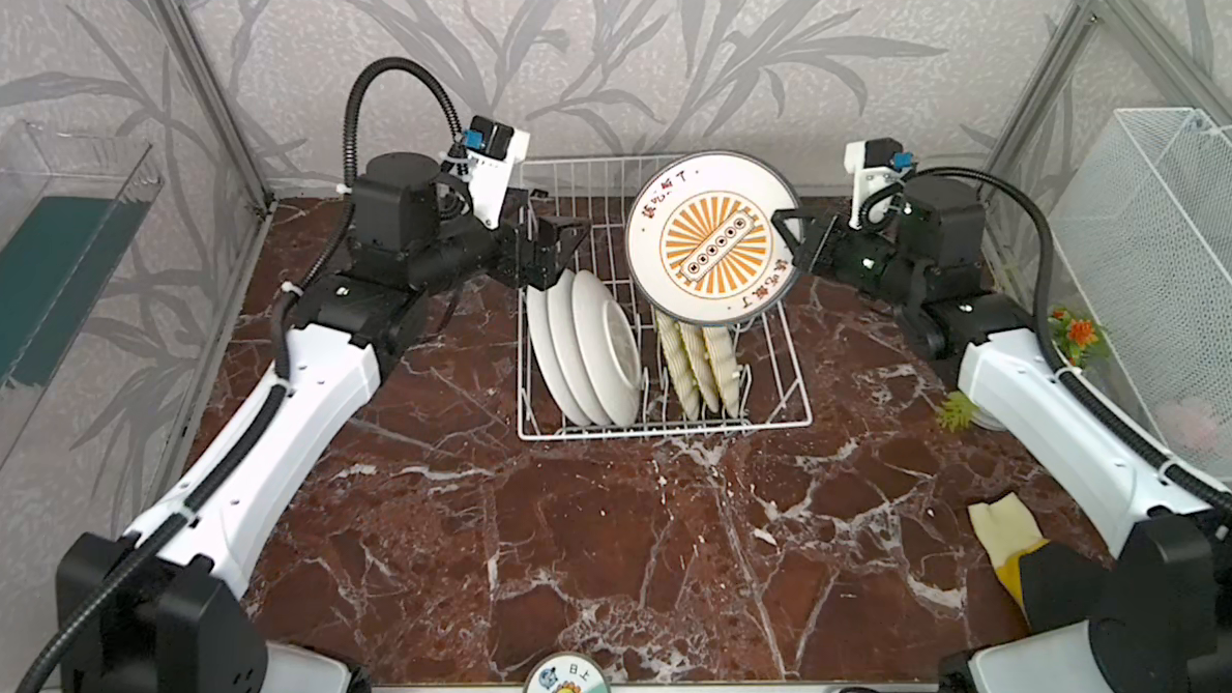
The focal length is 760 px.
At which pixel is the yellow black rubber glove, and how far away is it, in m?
(1024, 557), 0.850 m
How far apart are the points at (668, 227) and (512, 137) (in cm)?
26.6
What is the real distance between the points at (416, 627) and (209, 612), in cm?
47.5
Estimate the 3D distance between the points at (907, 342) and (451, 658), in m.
0.565
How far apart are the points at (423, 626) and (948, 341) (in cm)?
61.0
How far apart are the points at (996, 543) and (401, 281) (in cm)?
74.6
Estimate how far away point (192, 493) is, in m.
0.447
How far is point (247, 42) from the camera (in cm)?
106.0
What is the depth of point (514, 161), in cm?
67.2
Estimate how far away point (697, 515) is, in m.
0.903
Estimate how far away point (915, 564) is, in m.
0.868
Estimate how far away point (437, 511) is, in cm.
90.5
